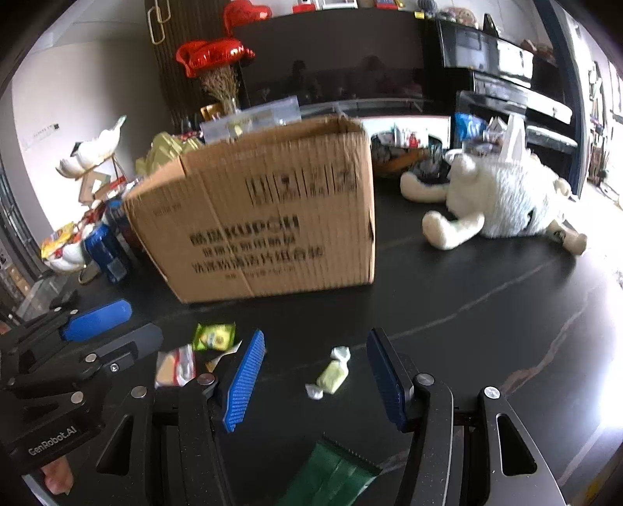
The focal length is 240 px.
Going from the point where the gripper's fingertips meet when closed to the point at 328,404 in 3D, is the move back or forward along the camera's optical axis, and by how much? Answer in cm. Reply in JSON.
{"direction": "forward", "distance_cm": 3.9}

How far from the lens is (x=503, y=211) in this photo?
231 mm

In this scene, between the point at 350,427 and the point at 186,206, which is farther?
the point at 186,206

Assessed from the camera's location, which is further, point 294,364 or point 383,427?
point 294,364

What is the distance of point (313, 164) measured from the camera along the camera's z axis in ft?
0.519

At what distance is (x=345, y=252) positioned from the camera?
8.45 inches

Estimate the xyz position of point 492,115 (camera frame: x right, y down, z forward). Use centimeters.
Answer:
(127.4, -109.5, 110.2)

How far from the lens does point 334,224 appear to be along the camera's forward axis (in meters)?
0.194

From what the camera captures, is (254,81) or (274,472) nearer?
(274,472)

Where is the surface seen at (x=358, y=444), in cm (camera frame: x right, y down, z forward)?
(3.2, 13.1, 14.0)

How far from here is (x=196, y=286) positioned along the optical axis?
0.793 feet

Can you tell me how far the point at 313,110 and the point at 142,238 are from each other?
150.9cm

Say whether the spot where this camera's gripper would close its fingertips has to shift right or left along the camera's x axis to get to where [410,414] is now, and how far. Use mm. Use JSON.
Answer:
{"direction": "right", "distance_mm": 31}

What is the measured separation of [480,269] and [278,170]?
0.804 feet

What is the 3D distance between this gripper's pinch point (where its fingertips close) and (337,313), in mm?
105

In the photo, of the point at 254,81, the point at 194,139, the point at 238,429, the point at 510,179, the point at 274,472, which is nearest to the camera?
the point at 274,472

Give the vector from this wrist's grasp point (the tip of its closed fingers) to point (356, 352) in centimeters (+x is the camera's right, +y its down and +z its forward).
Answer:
(3.5, 3.7, 6.9)

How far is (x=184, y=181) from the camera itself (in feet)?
0.526

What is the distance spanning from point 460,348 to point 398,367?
140 millimetres

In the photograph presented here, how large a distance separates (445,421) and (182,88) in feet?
6.470

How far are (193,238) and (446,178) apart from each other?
1.398 feet

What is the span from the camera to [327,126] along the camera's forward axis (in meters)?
0.260

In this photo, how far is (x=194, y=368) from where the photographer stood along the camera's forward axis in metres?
0.198

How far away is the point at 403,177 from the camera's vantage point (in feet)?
1.155

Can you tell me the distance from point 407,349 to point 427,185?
0.276m

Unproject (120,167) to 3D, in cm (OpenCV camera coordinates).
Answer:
(-211.7, -108.5, 178.5)

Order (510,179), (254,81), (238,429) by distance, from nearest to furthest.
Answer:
(238,429)
(510,179)
(254,81)
